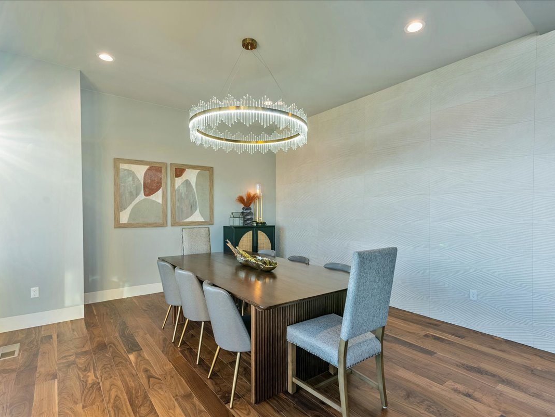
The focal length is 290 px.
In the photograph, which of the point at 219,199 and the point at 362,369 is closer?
the point at 362,369

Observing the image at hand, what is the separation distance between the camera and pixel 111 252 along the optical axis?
412cm

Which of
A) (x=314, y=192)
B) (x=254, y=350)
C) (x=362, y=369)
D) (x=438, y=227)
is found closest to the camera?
(x=254, y=350)

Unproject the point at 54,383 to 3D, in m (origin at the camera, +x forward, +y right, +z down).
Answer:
(2.11, -1.62, 1.28)

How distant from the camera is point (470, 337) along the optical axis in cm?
292

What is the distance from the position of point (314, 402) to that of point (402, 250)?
2.41 metres

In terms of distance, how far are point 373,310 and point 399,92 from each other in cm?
313

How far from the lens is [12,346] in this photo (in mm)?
2692

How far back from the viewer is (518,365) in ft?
7.84

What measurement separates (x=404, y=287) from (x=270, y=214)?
2.92 meters

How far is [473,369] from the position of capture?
231cm

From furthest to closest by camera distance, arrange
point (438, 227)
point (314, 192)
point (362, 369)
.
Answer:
point (314, 192), point (438, 227), point (362, 369)

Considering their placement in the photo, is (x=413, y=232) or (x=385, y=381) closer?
(x=385, y=381)

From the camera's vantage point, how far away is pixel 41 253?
321 cm

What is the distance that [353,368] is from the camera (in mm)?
2319

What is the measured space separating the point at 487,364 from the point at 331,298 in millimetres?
1418

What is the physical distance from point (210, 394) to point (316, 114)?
172 inches

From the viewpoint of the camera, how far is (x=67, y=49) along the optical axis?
2.92 m

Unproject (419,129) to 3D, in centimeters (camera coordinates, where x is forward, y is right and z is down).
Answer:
(359, 176, -97)

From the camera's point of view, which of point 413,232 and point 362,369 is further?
point 413,232

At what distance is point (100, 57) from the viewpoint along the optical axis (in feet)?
10.1

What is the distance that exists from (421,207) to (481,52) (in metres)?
1.75

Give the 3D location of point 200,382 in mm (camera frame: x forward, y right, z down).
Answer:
(2133, -564, 1278)
